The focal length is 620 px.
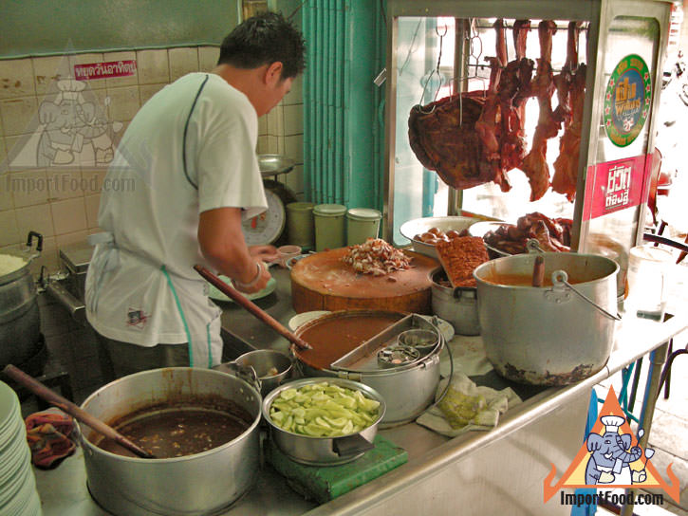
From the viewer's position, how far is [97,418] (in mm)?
1436

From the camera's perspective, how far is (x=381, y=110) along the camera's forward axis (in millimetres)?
3336

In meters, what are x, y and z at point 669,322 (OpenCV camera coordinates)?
(1.17, 0.23, 2.22)

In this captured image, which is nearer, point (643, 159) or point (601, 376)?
point (601, 376)

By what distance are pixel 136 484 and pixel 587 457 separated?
5.26ft

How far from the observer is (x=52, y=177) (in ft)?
10.5

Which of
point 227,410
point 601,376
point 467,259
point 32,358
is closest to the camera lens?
point 227,410

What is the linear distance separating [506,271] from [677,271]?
0.84 metres

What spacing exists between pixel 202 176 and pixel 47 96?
1940 mm

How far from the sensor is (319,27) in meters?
3.32

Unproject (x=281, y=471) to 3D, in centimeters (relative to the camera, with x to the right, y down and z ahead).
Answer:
(-15, 50, 145)

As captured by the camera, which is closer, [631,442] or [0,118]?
[631,442]

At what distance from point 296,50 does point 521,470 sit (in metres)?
1.46

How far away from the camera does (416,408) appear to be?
65.6 inches

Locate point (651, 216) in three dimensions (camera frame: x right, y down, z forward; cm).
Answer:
(208, -28, 419)

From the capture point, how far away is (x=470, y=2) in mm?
2217

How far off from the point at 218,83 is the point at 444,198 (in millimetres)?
2108

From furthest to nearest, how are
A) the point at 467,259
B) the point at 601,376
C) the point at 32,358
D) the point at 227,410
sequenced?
the point at 32,358, the point at 467,259, the point at 601,376, the point at 227,410

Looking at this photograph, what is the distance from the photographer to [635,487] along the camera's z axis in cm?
240

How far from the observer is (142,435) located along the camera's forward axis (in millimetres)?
1481

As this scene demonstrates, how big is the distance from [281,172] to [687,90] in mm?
4148

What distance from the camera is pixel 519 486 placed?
6.27 ft

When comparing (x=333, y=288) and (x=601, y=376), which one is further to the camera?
(x=333, y=288)
